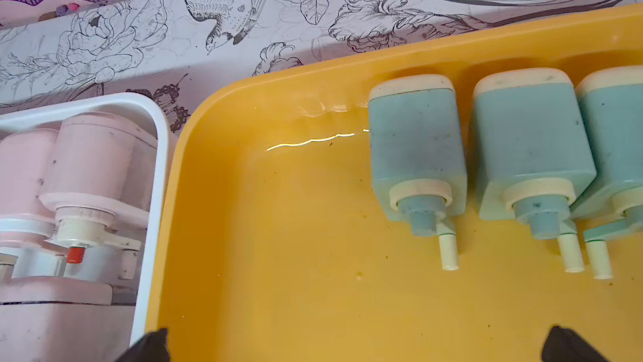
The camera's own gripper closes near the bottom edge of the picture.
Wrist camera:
1. teleop check: sideways distance from claw to the yellow tray at pixel (291, 213)? I need it in centimeters. A rough figure will do. Reply in plain English.
Close to 5 cm left.
2. Determine if the end effector, advanced 10 cm along its pointing direction, would still be short of the yellow tray at pixel (291, 213).
Yes.
